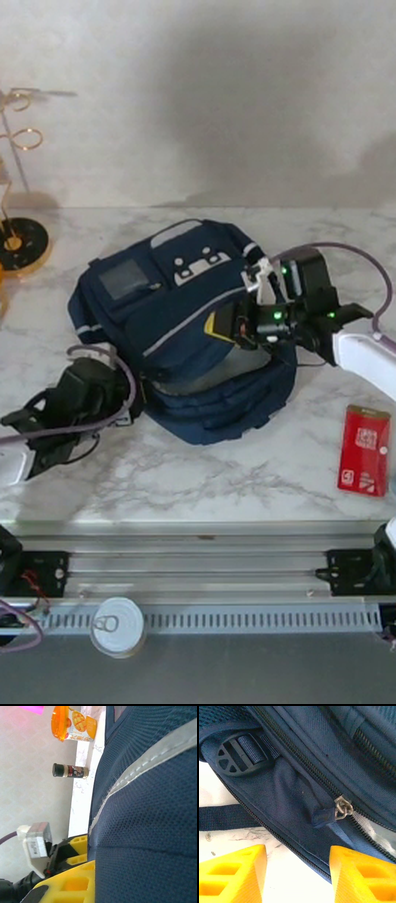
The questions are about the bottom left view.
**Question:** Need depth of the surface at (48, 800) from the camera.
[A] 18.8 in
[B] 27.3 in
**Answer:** [B] 27.3 in

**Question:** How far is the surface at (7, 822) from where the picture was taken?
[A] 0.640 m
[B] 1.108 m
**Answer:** [A] 0.640 m

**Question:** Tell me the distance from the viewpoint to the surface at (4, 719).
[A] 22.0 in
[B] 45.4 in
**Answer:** [A] 22.0 in

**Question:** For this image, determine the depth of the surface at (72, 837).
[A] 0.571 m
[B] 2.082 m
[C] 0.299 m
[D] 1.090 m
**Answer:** [C] 0.299 m

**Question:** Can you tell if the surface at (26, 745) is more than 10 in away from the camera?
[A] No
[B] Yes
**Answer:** [B] Yes

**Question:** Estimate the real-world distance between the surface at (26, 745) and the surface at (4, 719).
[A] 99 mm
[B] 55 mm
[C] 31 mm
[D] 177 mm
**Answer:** [A] 99 mm

